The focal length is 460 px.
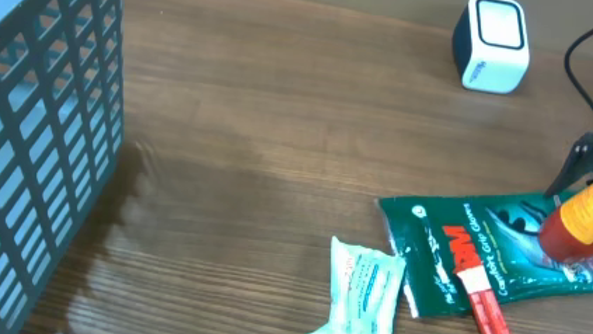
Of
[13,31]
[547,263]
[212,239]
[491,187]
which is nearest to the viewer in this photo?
[13,31]

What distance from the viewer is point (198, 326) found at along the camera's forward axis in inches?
15.44

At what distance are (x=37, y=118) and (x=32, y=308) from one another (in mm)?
177

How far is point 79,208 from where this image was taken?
39.8cm

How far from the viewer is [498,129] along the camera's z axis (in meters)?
0.64

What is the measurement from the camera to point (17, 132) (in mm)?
257

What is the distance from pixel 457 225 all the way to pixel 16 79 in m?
0.43

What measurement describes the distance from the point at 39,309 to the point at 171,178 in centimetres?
17.7

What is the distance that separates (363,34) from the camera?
2.390 feet

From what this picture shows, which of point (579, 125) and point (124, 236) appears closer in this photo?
point (124, 236)

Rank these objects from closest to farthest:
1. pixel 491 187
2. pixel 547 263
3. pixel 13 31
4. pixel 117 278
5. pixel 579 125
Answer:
pixel 13 31 → pixel 117 278 → pixel 547 263 → pixel 491 187 → pixel 579 125

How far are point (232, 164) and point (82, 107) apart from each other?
0.20 metres

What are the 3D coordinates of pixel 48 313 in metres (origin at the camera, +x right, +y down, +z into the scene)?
(-0.211, 0.125, 0.376)

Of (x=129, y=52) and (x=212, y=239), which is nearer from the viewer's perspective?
(x=212, y=239)

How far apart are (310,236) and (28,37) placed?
311 mm

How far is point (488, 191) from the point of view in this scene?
56.0 cm

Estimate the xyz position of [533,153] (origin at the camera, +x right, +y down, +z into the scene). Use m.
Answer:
(0.322, -0.018, 0.619)

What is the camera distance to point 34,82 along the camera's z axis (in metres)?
0.28

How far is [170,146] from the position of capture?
0.52 m

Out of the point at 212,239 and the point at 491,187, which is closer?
the point at 212,239

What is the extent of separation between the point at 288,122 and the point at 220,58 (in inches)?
5.62

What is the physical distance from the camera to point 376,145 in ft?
1.89

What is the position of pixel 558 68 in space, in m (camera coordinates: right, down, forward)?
(0.437, -0.164, 0.769)
